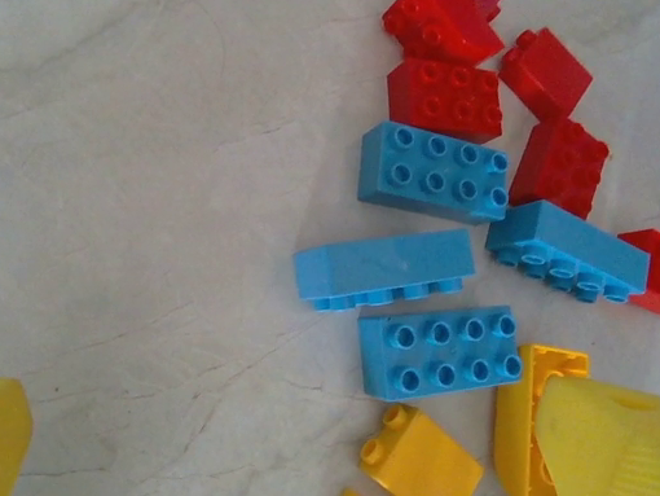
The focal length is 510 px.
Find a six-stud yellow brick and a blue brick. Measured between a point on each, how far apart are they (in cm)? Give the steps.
Six-stud yellow brick: pixel (517, 457), depth ≈ 20.5 cm
Blue brick: pixel (419, 171), depth ≈ 21.4 cm
Gap across the image ≈ 12.3 cm
Depth gap = 21.4 - 20.5 = 0.9 cm
Straight-line distance = √(gap across the image² + depth gap²) = √(12.3² + 0.9²) = 12.3 cm
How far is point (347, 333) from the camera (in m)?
0.21
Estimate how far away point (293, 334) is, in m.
0.20
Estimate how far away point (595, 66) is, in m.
0.29
